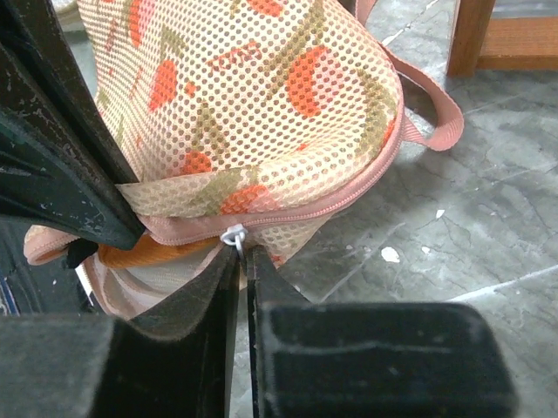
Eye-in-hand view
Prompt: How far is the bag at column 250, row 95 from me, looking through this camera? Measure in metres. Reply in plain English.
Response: Measured from the camera, the bag at column 250, row 95 is 0.148 metres away.

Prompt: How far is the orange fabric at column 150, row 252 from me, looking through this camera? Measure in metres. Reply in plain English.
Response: Measured from the camera, the orange fabric at column 150, row 252 is 0.156 metres away.

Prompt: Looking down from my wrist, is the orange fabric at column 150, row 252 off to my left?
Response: yep

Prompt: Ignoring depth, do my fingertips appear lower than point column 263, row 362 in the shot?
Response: Nope.

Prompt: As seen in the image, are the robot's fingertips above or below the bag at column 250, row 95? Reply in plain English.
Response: The robot's fingertips appear below the bag at column 250, row 95 in the image.

